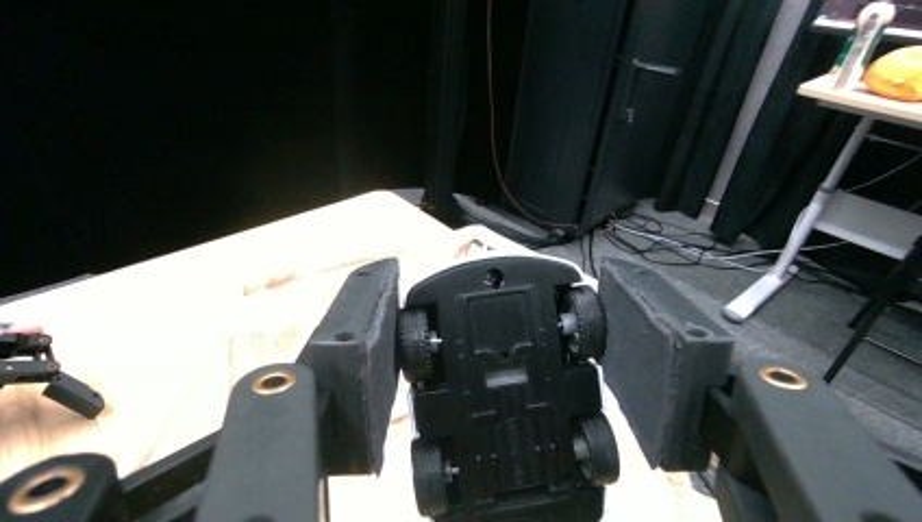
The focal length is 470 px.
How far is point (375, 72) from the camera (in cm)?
144.0
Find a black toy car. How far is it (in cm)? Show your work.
Location: (501, 320)
Endpoints: (412, 401), (598, 382)
Size in pixels = sqrt((598 - 412)^2 + (401 - 382)^2) = 187 px
Actual size ≈ 3.8 cm
Depth = focal length * actual size / size in pixels = 470 * 3.8 / 187 = 9.6 cm
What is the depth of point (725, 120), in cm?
183.5
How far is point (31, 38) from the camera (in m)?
0.86
